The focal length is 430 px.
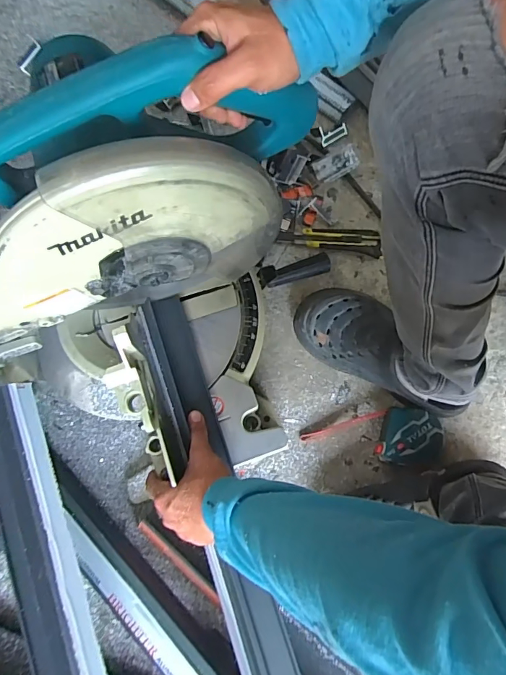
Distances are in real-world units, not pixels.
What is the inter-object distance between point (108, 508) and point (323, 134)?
26.40 inches

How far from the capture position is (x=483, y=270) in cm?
39.1

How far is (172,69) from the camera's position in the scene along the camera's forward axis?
31.4 cm

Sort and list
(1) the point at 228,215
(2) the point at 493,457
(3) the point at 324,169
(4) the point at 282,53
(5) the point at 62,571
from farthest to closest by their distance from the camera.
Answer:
(3) the point at 324,169
(2) the point at 493,457
(5) the point at 62,571
(1) the point at 228,215
(4) the point at 282,53

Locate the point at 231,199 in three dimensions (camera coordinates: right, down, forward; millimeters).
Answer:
(-18, -118, 368)

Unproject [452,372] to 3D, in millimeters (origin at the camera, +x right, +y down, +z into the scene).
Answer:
(231, 40, 498)

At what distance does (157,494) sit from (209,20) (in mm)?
434

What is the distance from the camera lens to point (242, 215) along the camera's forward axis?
1.300ft

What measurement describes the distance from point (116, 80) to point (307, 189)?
1.481ft

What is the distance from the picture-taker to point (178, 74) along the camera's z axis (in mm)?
317

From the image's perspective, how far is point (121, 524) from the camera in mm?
577

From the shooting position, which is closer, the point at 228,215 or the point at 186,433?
the point at 228,215

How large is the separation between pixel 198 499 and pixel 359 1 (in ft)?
1.439

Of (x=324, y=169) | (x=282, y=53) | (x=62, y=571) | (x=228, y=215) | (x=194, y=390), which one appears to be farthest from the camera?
(x=324, y=169)

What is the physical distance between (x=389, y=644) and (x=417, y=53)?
0.333 meters

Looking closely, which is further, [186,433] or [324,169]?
[324,169]

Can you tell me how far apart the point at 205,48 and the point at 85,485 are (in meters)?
0.533

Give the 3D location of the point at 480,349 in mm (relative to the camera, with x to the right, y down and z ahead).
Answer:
(267, 14, 505)

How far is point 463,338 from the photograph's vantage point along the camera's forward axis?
1.541ft

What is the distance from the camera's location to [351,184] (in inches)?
28.12

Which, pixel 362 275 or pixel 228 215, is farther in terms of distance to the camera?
pixel 362 275

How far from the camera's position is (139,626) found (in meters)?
0.491

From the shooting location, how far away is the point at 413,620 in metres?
0.198
